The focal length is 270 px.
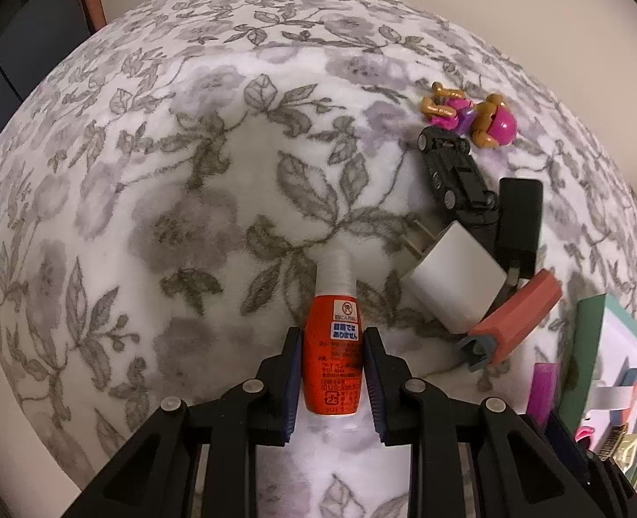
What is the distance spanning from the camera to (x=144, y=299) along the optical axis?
0.126 metres

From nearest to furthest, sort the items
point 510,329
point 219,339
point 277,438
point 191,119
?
point 277,438 → point 510,329 → point 219,339 → point 191,119

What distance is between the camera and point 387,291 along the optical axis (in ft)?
0.452

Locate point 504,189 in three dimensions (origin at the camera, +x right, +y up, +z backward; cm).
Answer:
(11.3, 4.3, -13.2)

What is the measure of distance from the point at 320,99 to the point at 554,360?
0.262 meters

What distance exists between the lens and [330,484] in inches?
4.13

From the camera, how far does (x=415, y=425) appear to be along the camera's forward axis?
0.062m

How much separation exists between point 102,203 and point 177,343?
0.114 meters

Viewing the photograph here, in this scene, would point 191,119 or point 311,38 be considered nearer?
point 191,119

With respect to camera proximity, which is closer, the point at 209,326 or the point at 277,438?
the point at 277,438

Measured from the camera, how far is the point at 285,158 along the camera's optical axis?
0.156 meters

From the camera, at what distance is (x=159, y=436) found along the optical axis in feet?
0.173

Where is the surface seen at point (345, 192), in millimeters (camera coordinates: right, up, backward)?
(16, 39, -153)

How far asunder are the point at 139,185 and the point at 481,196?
210mm

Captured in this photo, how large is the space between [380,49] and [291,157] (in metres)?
0.178

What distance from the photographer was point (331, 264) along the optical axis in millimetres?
130

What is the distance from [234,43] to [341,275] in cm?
25.6

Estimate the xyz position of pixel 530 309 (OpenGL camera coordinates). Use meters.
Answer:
(0.104, -0.024, -0.101)

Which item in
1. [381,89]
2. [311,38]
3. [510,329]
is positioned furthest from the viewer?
[311,38]

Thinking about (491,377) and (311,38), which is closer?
(491,377)

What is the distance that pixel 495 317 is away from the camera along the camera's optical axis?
103 mm

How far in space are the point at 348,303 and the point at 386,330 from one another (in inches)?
1.28

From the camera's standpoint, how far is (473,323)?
109mm
